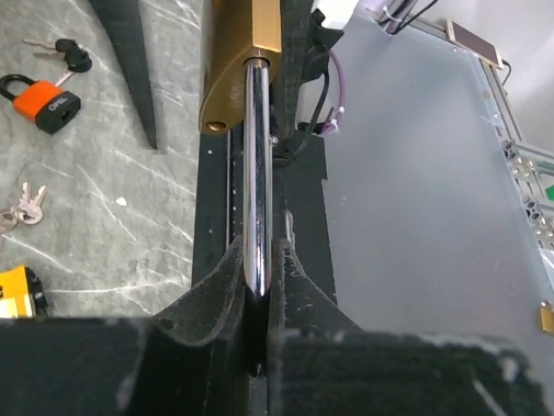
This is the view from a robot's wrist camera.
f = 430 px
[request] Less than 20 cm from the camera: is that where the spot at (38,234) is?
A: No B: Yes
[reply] A
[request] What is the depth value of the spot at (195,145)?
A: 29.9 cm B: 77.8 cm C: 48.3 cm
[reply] C
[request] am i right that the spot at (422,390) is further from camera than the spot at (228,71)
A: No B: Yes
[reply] A
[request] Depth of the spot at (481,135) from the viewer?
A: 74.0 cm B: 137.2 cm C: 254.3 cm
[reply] A
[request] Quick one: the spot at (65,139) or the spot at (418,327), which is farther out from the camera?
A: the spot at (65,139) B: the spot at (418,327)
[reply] B
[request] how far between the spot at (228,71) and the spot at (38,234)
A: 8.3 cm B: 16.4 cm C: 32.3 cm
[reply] C
